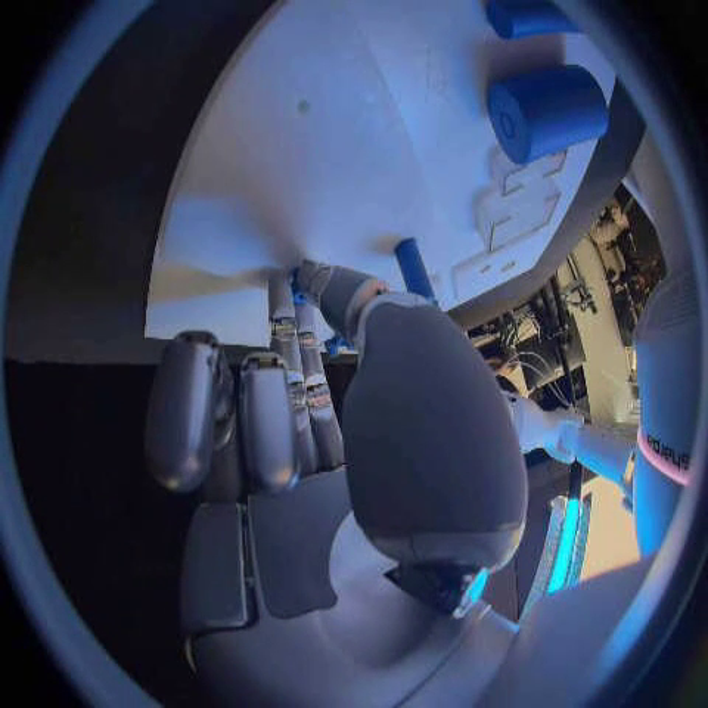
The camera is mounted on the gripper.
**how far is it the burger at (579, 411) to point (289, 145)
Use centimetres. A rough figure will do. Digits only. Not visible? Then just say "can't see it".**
can't see it

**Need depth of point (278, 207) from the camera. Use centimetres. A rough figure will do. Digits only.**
8

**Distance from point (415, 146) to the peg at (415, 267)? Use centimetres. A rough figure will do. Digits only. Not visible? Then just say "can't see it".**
6

